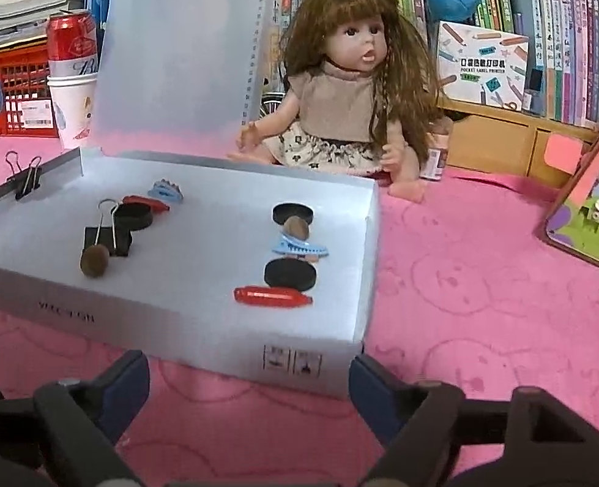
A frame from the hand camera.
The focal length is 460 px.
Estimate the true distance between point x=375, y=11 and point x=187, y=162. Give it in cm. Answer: 24.3
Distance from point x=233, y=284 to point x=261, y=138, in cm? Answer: 25.4
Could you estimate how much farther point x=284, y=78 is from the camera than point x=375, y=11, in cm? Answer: 8.5
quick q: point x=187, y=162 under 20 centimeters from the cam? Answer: no
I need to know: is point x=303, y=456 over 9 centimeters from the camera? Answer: yes
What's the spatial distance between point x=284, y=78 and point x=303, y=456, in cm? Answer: 42.8
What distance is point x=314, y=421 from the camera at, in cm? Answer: 19.7
